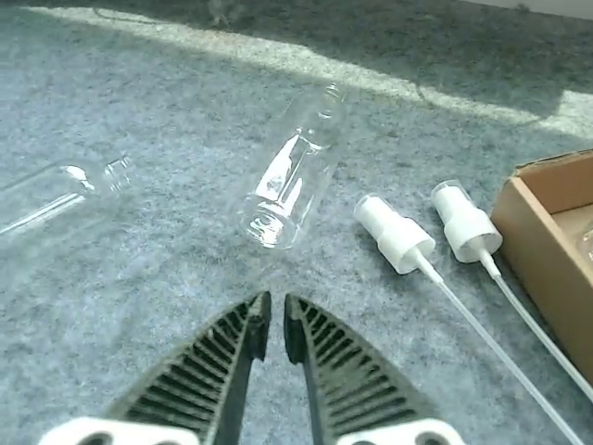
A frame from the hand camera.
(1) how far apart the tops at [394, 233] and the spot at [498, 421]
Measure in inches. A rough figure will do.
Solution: around 3 inches
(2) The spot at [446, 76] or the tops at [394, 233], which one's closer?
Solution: the tops at [394, 233]
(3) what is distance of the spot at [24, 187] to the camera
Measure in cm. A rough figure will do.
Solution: around 26 centimetres
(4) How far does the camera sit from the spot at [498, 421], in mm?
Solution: around 165 millimetres
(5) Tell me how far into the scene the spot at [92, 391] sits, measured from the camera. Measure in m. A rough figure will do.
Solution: around 0.18 metres
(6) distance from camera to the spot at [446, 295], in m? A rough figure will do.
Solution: around 0.20 metres
